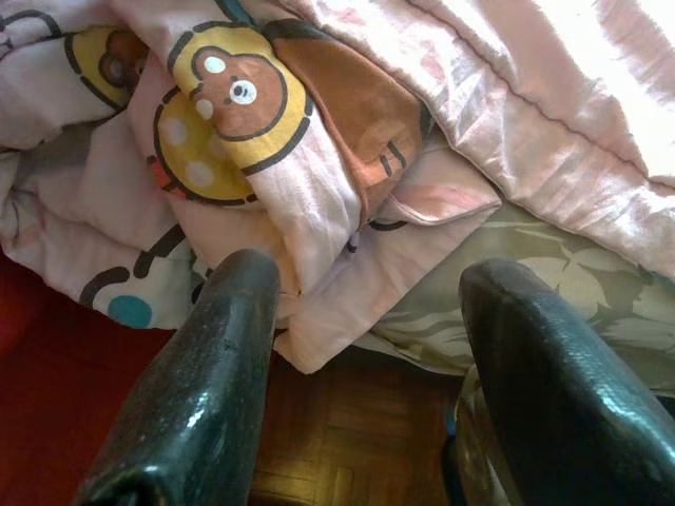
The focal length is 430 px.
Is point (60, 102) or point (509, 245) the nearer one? Point (60, 102) is the nearer one.
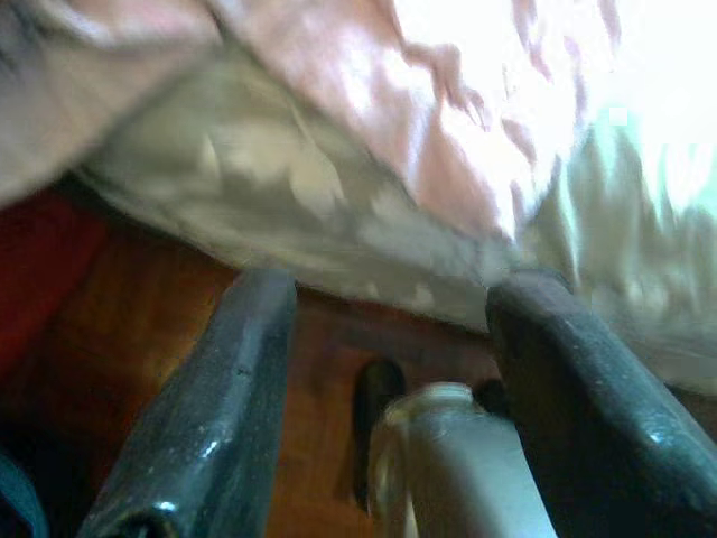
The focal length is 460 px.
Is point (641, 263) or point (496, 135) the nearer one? Point (496, 135) is the nearer one.
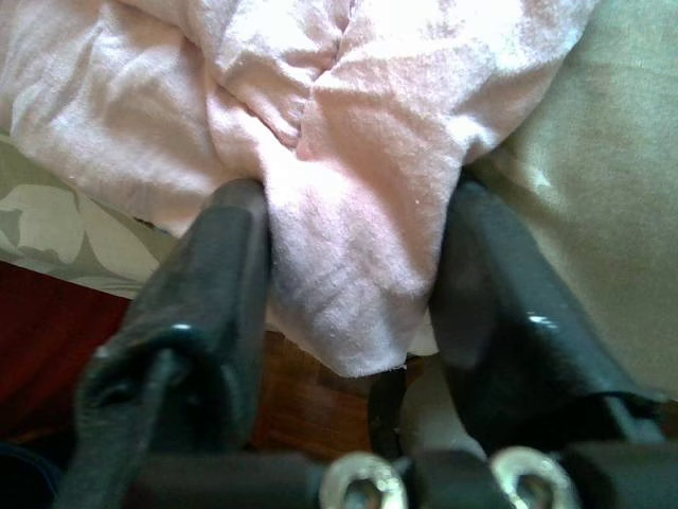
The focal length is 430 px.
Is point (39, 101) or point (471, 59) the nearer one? Point (471, 59) is the nearer one.
